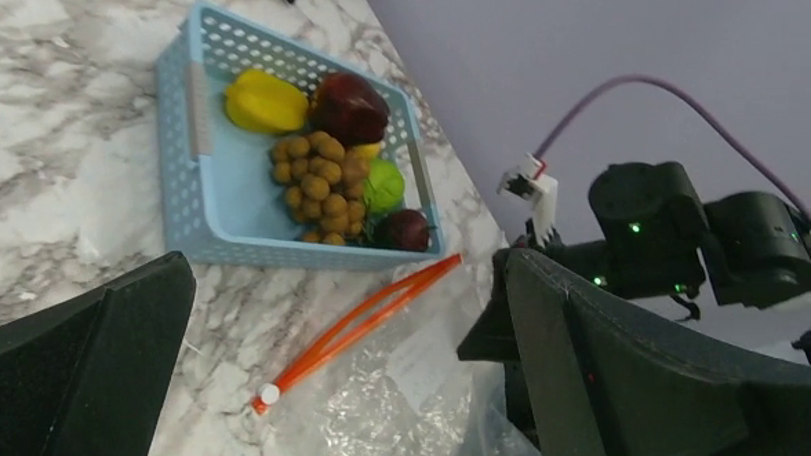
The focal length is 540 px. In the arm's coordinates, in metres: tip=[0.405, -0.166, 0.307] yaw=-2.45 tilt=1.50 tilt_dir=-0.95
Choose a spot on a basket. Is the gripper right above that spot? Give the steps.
Basket: pixel (206, 183)
Where the gripper would land: (4, 420)
Error right in the picture ≈ 0.051 m
Error up in the picture ≈ 0.153 m
Picture right, in the arm's axes = (cos(yaw), sin(yaw)) = (cos(-2.45), sin(-2.45)) = (-0.770, -0.638)
Picture up, in the arm's axes = (-sin(yaw), cos(yaw)) = (0.638, -0.770)
Move = error right * picture right + error up * picture up = 0.051 * (-0.770, -0.638) + 0.153 * (0.638, -0.770) = (0.058, -0.150) m
New position = tip + move = (0.405, -0.166) + (0.058, -0.150) = (0.463, -0.316) m
Distance to move = sqrt(0.058^2 + (-0.150)^2) = 0.161 m
Lined up (within 0.02 m)? 0.161 >= 0.02, so no
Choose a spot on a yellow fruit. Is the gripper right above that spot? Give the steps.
Yellow fruit: pixel (266, 105)
Where the gripper would land: (4, 420)
Error right in the picture ≈ 0.113 m
Error up in the picture ≈ 0.295 m
Picture right, in the arm's axes = (cos(yaw), sin(yaw)) = (cos(-2.45), sin(-2.45)) = (-0.770, -0.638)
Picture up, in the arm's axes = (-sin(yaw), cos(yaw)) = (0.638, -0.770)
Move = error right * picture right + error up * picture up = 0.113 * (-0.770, -0.638) + 0.295 * (0.638, -0.770) = (0.101, -0.299) m
New position = tip + move = (0.405, -0.166) + (0.101, -0.299) = (0.506, -0.465) m
Distance to move = sqrt(0.101^2 + (-0.299)^2) = 0.316 m
Lined up (within 0.02 m)? 0.316 >= 0.02, so no
